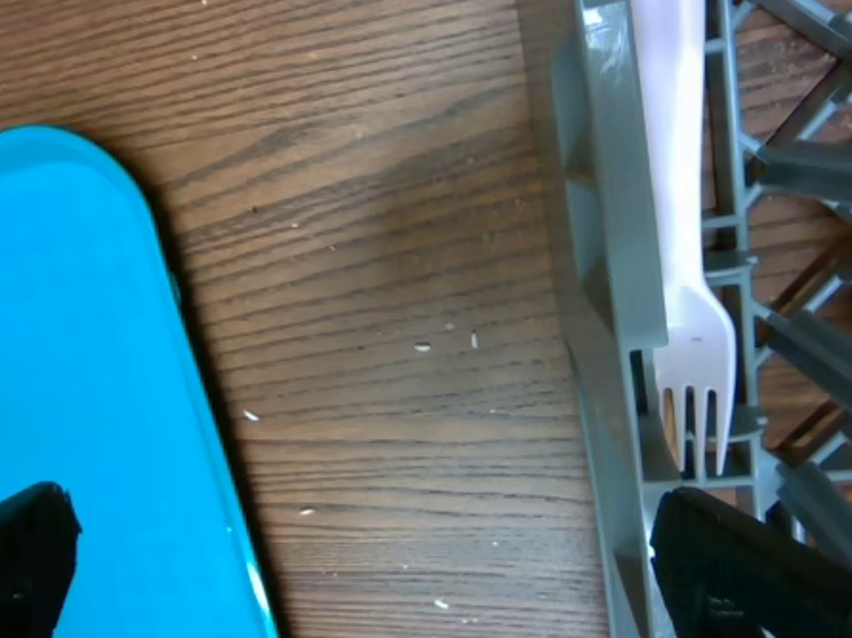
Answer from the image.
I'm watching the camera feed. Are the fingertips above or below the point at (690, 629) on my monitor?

above

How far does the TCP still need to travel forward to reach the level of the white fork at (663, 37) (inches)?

4.3

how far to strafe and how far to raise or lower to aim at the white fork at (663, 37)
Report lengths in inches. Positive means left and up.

[-3.2, +2.5]

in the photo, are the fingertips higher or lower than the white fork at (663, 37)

lower

